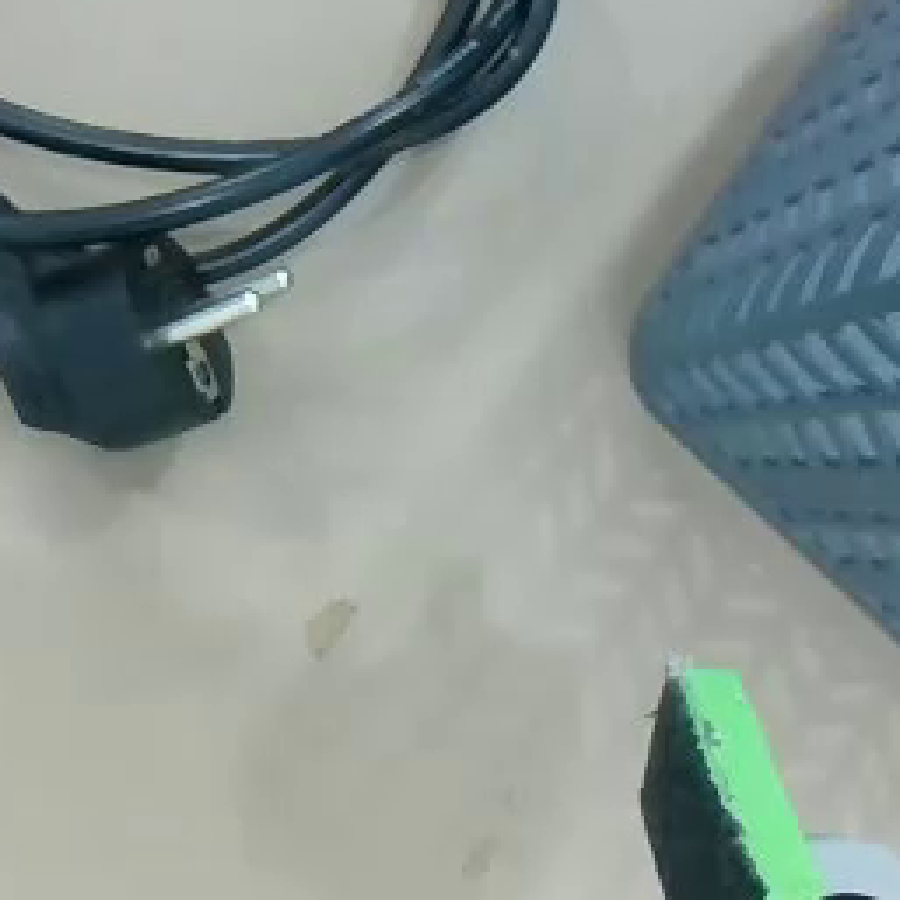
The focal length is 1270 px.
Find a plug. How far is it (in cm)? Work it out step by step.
Location: (106, 344)
Opposite edges: (122, 245), (134, 448)
Size in the image = √((134 - 122)² + (448 - 245)²) = 203 px
Actual size ≈ 3.6 cm
Depth = focal length · actual size / size in the image = 1270 · 3.6 / 203 = 22.5 cm
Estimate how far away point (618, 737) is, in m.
0.26
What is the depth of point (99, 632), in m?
0.24
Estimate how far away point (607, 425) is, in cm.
26.9
